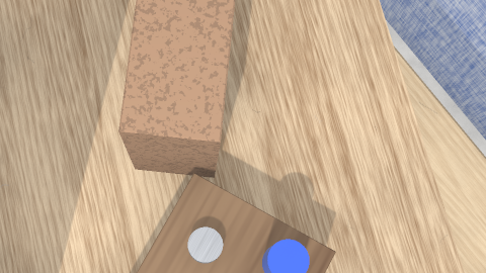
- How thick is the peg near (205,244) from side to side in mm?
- 18 millimeters.
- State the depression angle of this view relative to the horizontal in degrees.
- 76°.
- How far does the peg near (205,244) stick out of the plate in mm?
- 10 millimeters.
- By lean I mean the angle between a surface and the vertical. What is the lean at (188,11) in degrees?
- 90°.
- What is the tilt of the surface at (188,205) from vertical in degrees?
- 90°.
